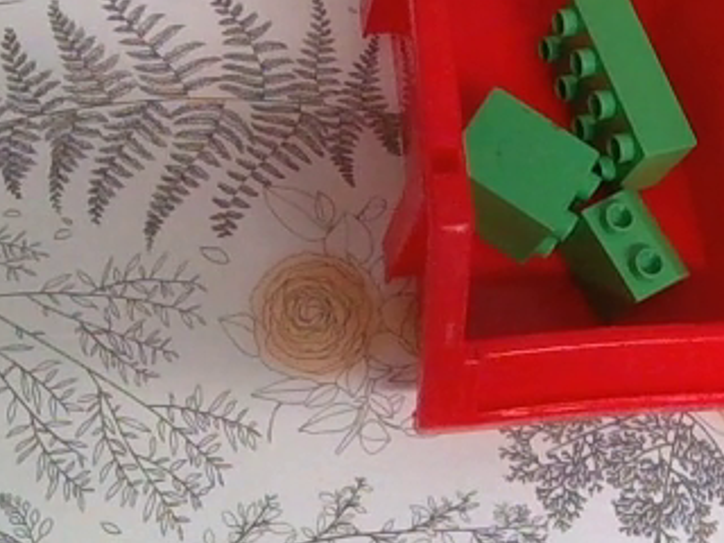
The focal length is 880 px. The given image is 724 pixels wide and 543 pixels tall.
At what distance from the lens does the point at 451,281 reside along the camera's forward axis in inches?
8.26

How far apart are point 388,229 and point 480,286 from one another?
0.116 ft

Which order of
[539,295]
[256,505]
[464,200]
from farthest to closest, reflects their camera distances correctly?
[539,295]
[256,505]
[464,200]

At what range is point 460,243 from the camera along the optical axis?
206 mm

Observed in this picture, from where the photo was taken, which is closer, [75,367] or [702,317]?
[75,367]

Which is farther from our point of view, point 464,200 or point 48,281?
point 48,281

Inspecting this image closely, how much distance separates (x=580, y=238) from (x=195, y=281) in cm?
11.9

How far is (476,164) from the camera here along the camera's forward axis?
259 mm

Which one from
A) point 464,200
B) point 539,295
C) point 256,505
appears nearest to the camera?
point 464,200

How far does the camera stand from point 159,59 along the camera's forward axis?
29.6cm

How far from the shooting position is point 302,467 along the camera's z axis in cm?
25.8

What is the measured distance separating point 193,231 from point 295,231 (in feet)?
0.105

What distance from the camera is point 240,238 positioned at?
27.9cm

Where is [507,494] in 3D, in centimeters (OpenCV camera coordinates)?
(4.3, 6.6, 26.3)

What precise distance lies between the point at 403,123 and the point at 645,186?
8.5 cm

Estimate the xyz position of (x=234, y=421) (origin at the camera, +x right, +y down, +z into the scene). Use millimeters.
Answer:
(-37, 44, 260)

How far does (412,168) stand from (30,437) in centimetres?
13.2

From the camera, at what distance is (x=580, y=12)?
283 millimetres

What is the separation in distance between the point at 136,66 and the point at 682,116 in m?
0.179

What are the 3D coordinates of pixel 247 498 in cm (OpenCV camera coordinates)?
(-3.2, 6.4, 25.3)

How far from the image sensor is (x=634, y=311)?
0.276 meters

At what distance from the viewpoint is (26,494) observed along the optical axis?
246 millimetres
